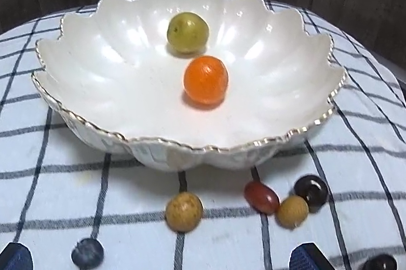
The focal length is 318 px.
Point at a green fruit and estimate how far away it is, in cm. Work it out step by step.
Position in the image: (188, 32)
Endpoints: (166, 34), (209, 34)
Span in pixels = 209 - 166 = 43 px
Actual span: about 4.7 cm
Distance = focal length * actual span / span in pixels = 318 * 4.7 / 43 = 34.8 cm
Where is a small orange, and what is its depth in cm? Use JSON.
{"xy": [205, 81], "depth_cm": 27.3}
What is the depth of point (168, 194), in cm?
24.3
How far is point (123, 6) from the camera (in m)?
0.355
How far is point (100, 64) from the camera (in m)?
0.338
